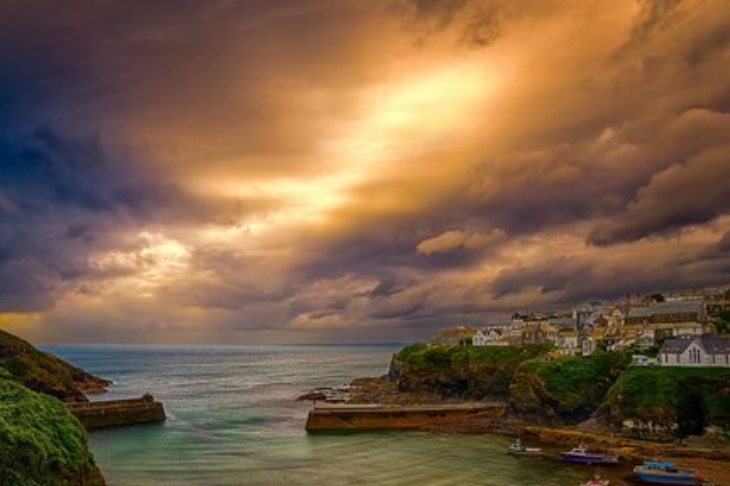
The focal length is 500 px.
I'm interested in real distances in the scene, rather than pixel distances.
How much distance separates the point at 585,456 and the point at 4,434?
1971 inches

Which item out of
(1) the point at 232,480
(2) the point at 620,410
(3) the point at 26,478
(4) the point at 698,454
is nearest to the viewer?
(3) the point at 26,478

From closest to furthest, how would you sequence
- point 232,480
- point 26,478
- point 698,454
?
point 26,478 → point 232,480 → point 698,454

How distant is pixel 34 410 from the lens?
19.5 meters

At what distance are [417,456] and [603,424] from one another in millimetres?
27787

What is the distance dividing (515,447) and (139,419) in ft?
172

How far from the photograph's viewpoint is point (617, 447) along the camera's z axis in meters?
56.1

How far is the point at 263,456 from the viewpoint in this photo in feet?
169

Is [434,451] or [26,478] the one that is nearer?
[26,478]

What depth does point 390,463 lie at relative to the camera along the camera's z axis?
50127 millimetres

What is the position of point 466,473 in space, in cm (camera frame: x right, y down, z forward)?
(923, 2133, 4593)

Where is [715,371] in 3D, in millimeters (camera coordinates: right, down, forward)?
(41914, 15762, 63506)

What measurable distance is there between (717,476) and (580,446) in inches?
480

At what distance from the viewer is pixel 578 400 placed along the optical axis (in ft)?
238

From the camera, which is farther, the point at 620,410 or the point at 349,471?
the point at 620,410

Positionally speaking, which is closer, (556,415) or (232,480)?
(232,480)

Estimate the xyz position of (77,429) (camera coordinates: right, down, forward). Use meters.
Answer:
(-13.12, 8.50, 21.26)

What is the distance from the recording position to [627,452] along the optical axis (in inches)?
2124

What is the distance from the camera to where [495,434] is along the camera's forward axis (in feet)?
219

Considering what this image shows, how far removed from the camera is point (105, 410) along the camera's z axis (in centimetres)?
6977

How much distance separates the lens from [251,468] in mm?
45756

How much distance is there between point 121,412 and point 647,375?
72.6m

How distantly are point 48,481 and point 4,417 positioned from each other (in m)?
3.06
